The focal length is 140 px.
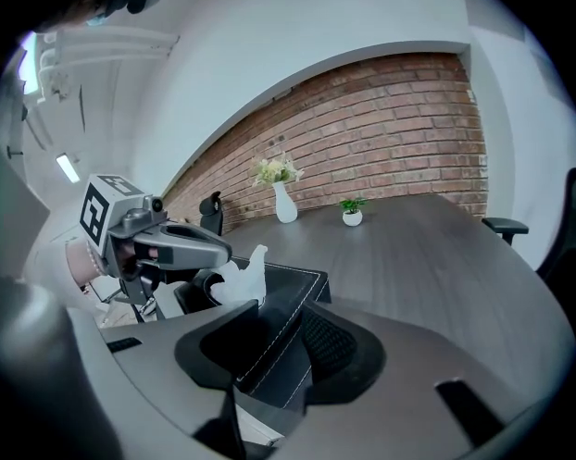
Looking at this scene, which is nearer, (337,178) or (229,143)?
(337,178)

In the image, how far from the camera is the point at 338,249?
347 millimetres

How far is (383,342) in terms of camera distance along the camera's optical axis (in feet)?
0.15

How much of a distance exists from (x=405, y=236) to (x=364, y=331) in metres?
0.36

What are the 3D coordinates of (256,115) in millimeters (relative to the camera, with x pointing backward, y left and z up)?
(-709, 192, 711)

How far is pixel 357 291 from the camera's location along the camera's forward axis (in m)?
0.21

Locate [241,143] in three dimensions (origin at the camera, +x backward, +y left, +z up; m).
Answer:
(-0.842, 0.317, 0.593)

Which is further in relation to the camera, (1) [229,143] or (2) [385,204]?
(1) [229,143]

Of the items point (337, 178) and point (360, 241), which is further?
point (337, 178)

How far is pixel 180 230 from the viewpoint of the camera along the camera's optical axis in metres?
0.16

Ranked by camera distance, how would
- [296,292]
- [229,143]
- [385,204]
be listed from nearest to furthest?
1. [296,292]
2. [385,204]
3. [229,143]

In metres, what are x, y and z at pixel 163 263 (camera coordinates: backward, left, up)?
(-0.110, 0.126, -0.034)

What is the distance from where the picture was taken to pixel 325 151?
2.133 ft

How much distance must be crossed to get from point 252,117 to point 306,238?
83.2 cm

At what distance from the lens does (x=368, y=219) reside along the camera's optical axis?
45.2 centimetres

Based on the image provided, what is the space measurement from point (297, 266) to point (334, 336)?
270 mm

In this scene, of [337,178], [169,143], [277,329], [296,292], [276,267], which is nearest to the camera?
[277,329]

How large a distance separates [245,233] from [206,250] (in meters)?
0.62

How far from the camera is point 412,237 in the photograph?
282mm

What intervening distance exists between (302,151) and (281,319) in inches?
30.82

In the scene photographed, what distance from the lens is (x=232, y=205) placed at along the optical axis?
1.12 meters

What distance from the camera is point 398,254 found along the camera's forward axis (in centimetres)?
25.2

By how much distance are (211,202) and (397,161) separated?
113.3 centimetres
